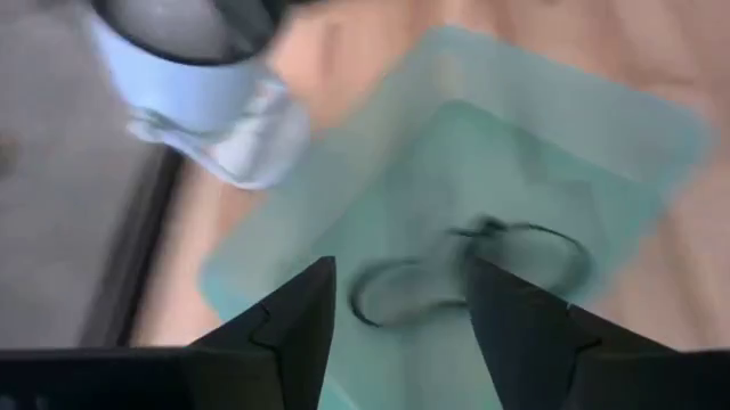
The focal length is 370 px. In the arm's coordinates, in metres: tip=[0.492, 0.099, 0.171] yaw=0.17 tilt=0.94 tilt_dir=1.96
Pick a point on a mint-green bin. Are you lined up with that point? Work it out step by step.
Mint-green bin: pixel (491, 132)
Where the gripper would land if lowered straight down: (452, 359)
Error right in the image ≈ 0.052 m
Error up in the image ≈ 0.165 m
Image right, in the arm's axes = (cos(yaw), sin(yaw)) = (cos(0.17), sin(0.17)) = (0.986, 0.169)
Image up, in the arm's axes = (-sin(yaw), cos(yaw)) = (-0.169, 0.986)
Move = error right × image right + error up × image up = 0.052 × (0.986, 0.169) + 0.165 × (-0.169, 0.986) = (0.023, 0.171) m
Goal = tip + move = (0.492, 0.099) + (0.023, 0.171) = (0.515, 0.270) m
Length of the move = √(0.023² + 0.171²) = 0.173 m
Lined up (within 0.02 m)? 0.173 ≥ 0.02, so no
